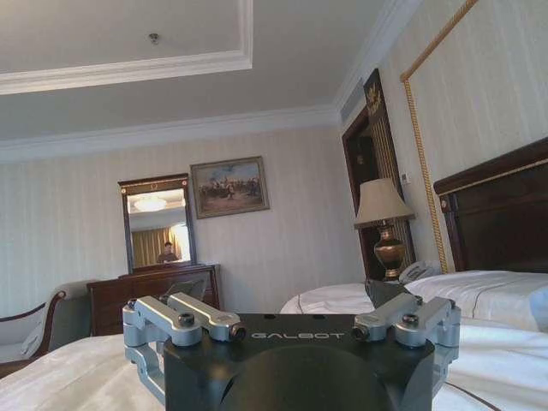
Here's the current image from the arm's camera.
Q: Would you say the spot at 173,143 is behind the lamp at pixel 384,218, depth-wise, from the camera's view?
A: Yep.
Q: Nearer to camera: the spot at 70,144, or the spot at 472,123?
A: spot at 472,123
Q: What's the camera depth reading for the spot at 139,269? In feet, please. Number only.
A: 11
